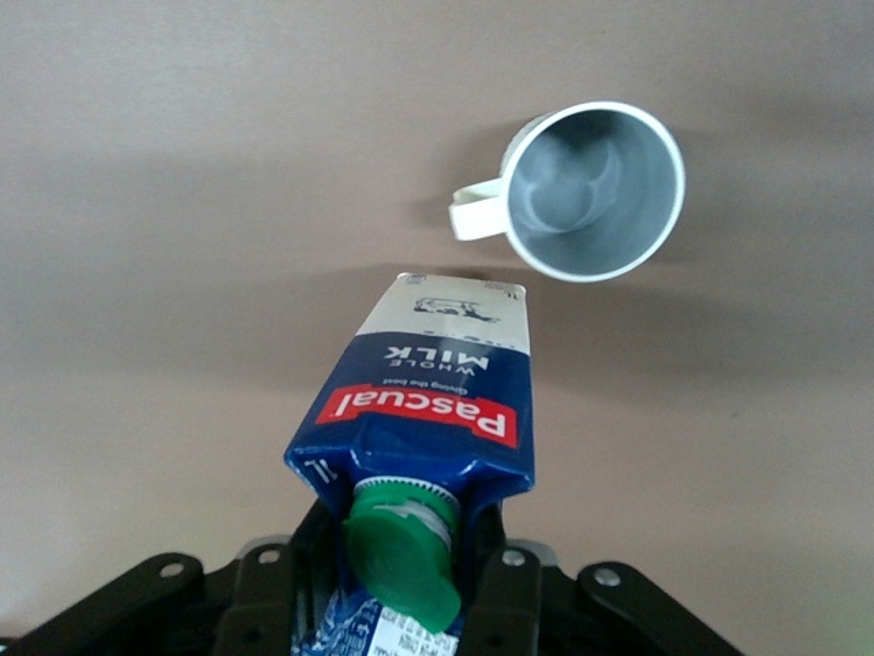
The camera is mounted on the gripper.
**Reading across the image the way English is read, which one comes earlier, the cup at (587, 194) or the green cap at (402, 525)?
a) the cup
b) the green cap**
b

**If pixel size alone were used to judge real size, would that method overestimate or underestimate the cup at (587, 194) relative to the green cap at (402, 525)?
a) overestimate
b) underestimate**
b

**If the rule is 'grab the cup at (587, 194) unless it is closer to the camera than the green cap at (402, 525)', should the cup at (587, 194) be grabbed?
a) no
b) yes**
b

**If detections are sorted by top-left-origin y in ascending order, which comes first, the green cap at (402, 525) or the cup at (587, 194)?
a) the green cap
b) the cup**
b

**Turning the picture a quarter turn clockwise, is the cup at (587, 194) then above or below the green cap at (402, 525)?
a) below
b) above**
a

